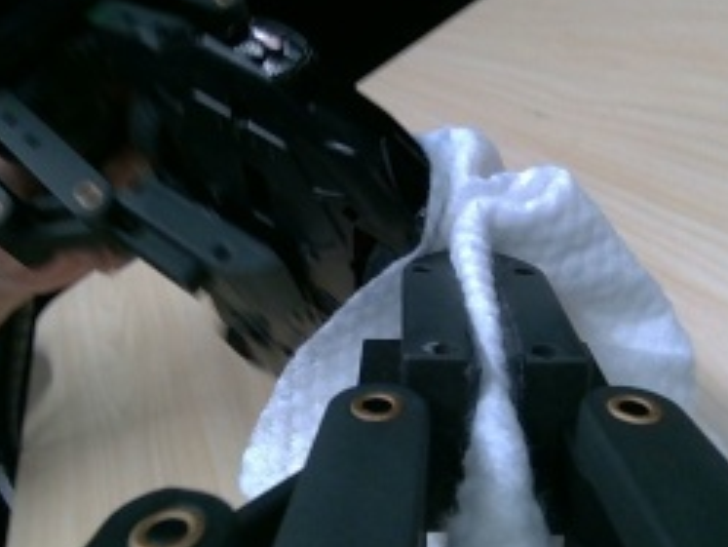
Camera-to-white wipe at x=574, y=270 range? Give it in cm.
12.1 cm
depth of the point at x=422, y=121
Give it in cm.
41.8 cm
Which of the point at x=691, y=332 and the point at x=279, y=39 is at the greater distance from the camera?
The point at x=691, y=332
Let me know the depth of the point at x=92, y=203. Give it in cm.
13.7 cm
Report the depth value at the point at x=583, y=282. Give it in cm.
12.1 cm
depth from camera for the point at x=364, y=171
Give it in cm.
12.9 cm
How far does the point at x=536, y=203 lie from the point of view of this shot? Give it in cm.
12.1 cm
